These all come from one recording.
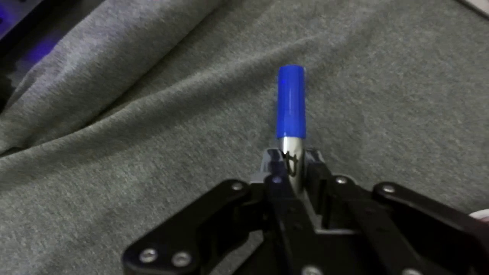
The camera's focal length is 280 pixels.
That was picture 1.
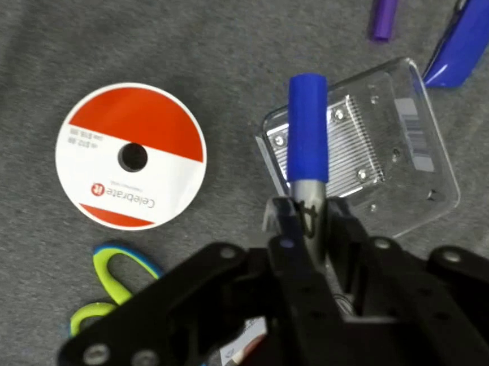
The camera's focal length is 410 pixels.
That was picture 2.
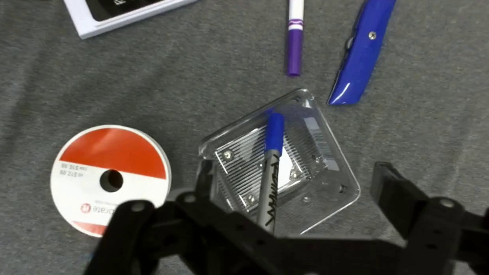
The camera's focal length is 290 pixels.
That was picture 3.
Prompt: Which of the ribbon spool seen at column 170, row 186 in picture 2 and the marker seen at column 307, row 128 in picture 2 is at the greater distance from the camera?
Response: ribbon spool

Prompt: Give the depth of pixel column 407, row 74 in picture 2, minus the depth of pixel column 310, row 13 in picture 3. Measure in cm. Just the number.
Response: -5.7

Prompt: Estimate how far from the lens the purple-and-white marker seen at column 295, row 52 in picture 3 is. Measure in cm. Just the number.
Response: 28.9

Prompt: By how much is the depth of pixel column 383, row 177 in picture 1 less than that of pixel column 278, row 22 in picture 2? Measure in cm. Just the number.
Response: 11.2

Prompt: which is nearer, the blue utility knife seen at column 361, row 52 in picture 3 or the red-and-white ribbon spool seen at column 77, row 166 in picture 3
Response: red-and-white ribbon spool

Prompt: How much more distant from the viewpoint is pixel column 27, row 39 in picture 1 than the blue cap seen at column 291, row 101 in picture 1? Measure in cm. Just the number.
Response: 5.2

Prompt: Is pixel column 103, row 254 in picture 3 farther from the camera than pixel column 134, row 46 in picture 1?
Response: No.

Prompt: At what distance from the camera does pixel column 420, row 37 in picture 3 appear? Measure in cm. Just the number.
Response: 31.5

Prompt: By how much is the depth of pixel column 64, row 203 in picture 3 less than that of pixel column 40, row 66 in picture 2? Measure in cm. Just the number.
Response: 4.0

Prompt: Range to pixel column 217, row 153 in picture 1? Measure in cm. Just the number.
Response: 19.9

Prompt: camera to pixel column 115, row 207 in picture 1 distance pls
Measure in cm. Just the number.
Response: 19.4

